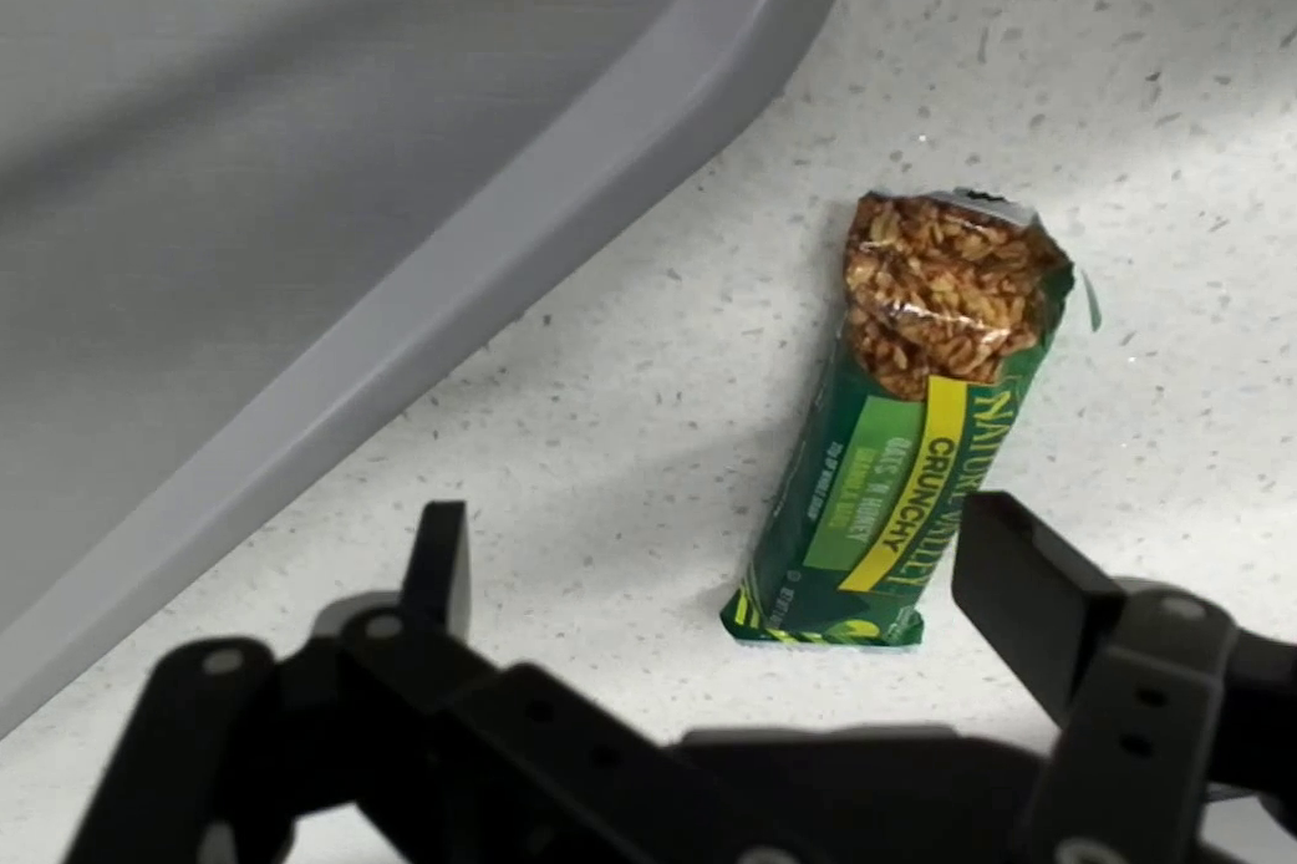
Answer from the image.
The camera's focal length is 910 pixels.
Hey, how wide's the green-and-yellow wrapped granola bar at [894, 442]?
4 cm
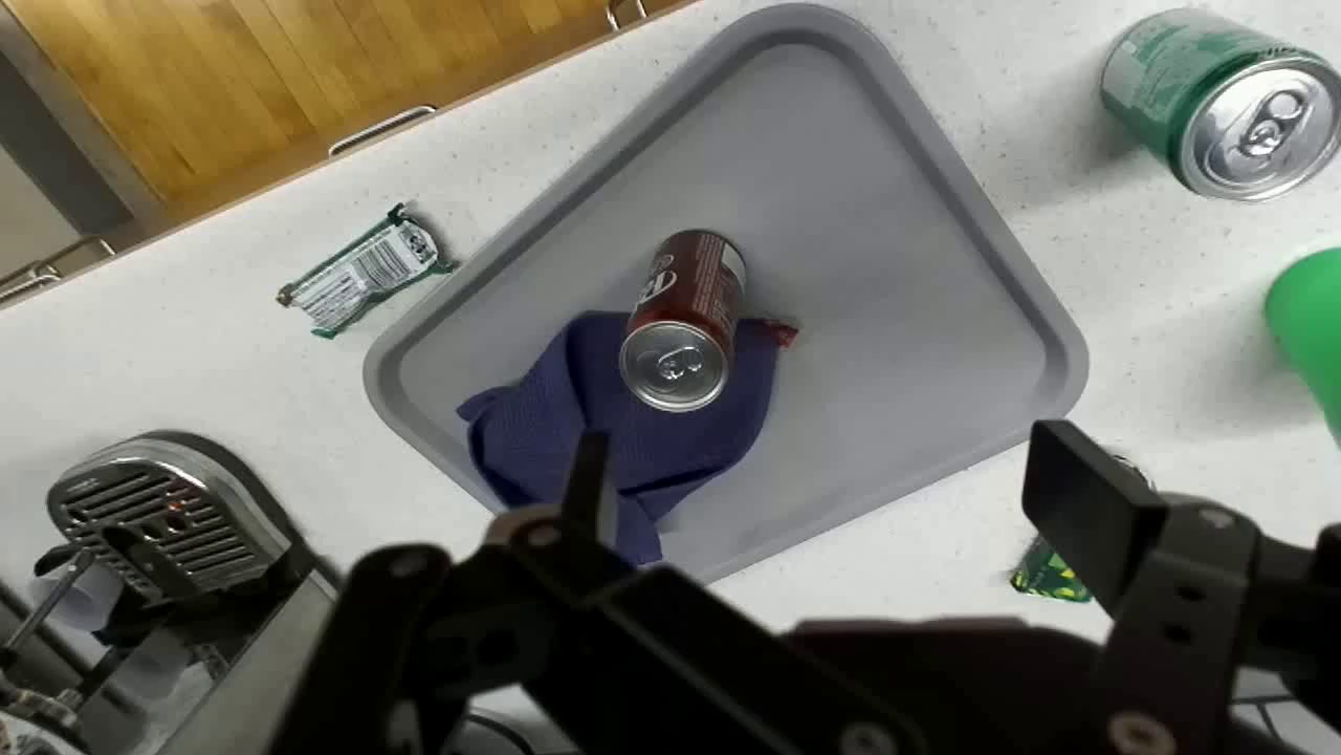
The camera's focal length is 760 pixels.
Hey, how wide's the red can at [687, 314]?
5 cm
